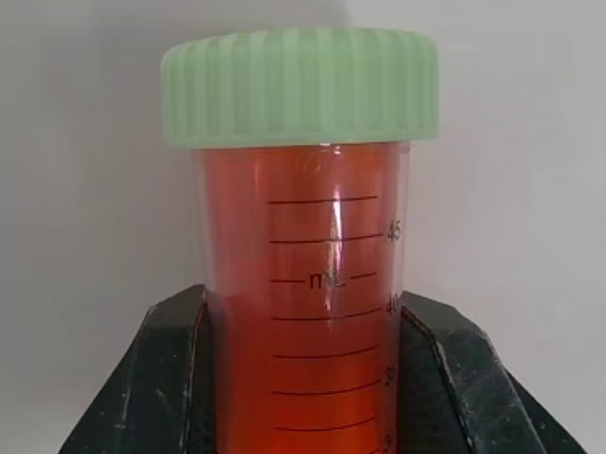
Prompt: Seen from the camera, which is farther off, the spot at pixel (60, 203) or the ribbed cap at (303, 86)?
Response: the spot at pixel (60, 203)

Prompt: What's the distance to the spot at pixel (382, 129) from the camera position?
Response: 7.5 centimeters

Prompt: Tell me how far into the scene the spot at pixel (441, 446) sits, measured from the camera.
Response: 7.1 centimeters

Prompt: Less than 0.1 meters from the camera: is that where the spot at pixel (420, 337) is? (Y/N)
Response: Y

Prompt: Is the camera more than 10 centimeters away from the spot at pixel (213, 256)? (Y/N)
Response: N

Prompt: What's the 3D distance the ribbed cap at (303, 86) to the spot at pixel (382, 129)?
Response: 1.0 centimeters

